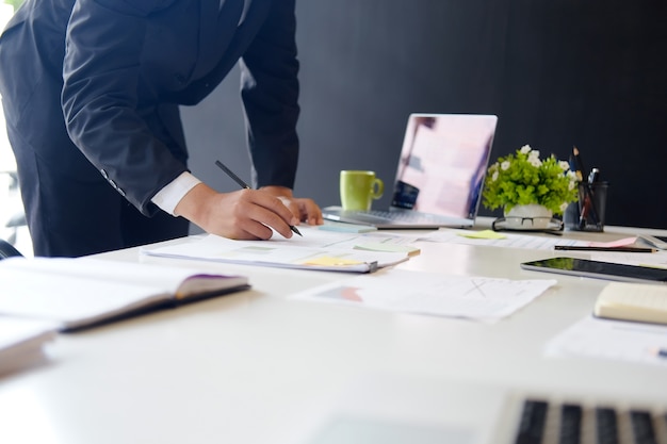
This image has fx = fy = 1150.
(1) The paper document @ column 288, row 252 or the document with graph @ column 432, row 293, which one's closer?
Solution: the document with graph
(2) What's the camera depth reading for the laptop @ column 433, row 175? No need to be exact.
Solution: 2.0 meters
(3) Say which is physically larger, the paper document @ column 288, row 252 or the eyeglasses @ column 527, row 224.
Solution: the paper document
(4) Check the length of the document with graph @ column 432, row 293. No need to be exact.
Solution: 0.3 meters
(5) Range to the eyeglasses @ column 527, row 224? No need to be exact.
Solution: 1.8 meters
